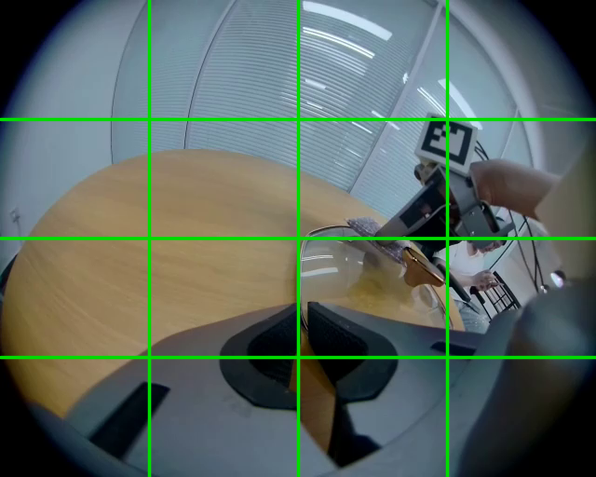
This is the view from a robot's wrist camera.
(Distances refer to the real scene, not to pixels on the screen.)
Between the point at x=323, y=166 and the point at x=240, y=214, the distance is 25.0 in.
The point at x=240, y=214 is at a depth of 7.8 in.
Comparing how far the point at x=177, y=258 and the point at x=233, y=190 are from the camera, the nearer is the point at x=177, y=258.
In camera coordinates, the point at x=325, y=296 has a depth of 5.5 in.
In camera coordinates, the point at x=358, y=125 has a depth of 21.8 in.
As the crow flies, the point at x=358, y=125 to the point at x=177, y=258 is 32.6 in.
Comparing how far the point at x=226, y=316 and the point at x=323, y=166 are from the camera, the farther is the point at x=323, y=166.
